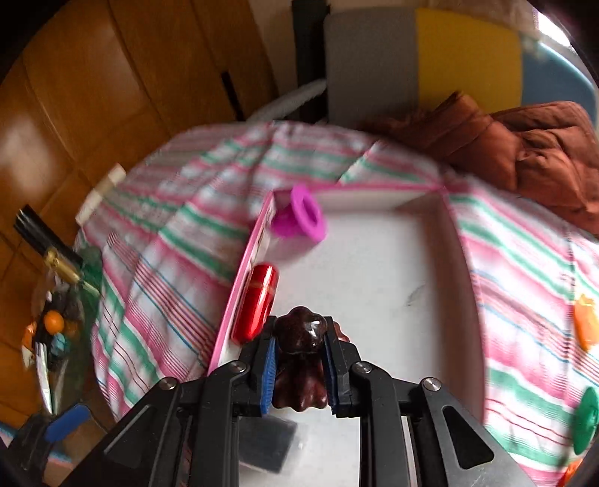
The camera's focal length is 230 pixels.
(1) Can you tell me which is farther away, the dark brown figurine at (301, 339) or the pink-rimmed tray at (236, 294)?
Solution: Between the dark brown figurine at (301, 339) and the pink-rimmed tray at (236, 294), the one lying at greater depth is the pink-rimmed tray.
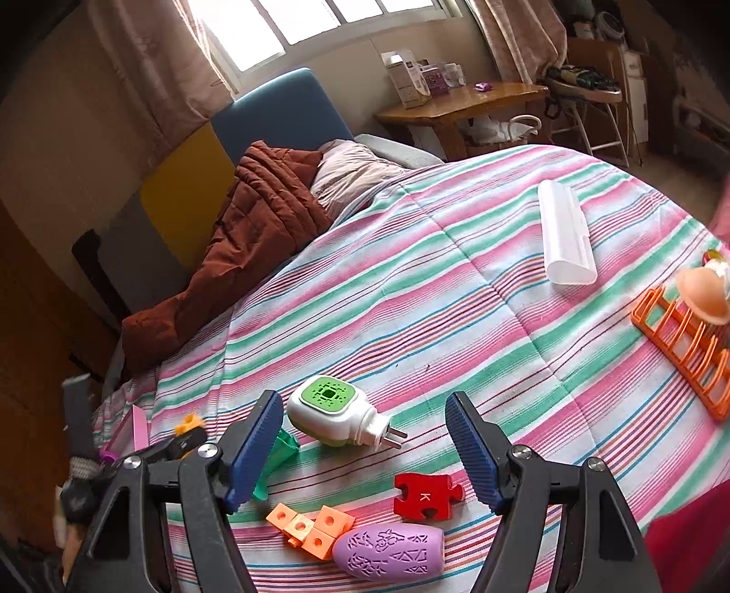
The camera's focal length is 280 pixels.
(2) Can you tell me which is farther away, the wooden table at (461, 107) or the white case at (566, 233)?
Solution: Between the wooden table at (461, 107) and the white case at (566, 233), the one lying at greater depth is the wooden table.
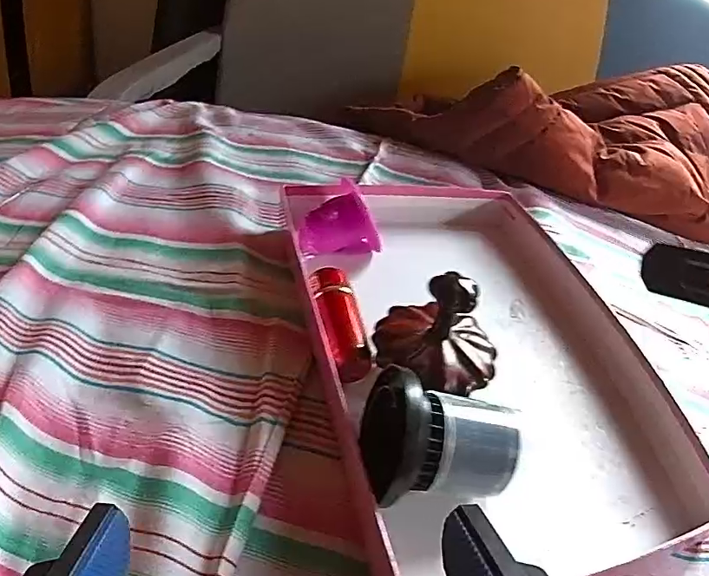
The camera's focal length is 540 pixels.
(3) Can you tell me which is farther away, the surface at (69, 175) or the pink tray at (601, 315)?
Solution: Between the surface at (69, 175) and the pink tray at (601, 315), the one lying at greater depth is the surface at (69, 175).
